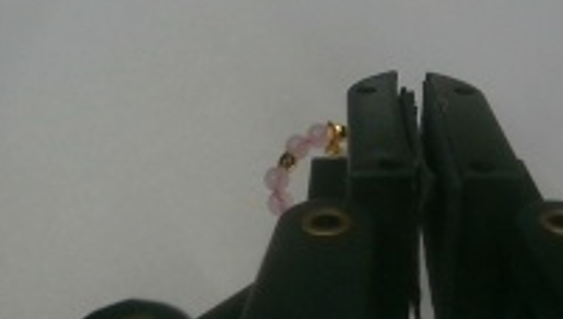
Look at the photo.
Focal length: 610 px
In camera coordinates, the spot at pixel (561,172) has a depth of 20.8 cm.
In camera coordinates, the spot at pixel (491,43) has a depth of 23.6 cm.
In camera coordinates, the spot at pixel (93,228) has a depth of 21.7 cm.
In camera coordinates, the spot at pixel (200,312) has a depth of 19.9 cm.
